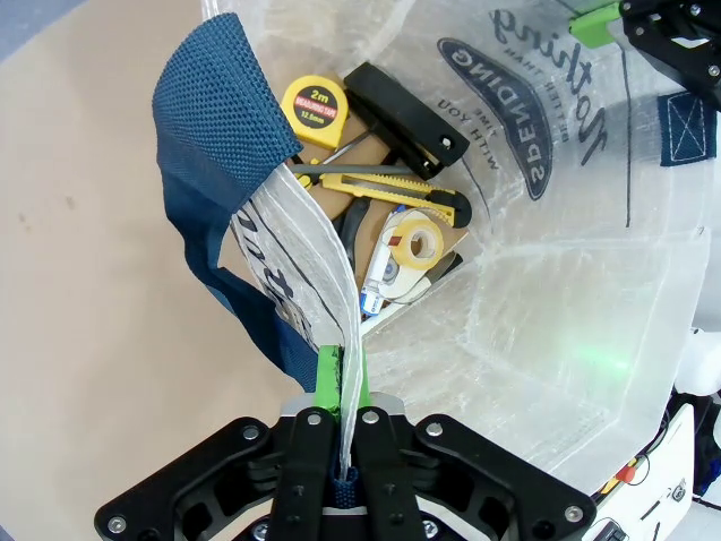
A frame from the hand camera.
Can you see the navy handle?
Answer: Yes.
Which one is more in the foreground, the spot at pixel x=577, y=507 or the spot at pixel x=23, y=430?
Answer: spot at pixel x=577, y=507
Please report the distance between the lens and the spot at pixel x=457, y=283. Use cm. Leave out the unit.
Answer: 42.6
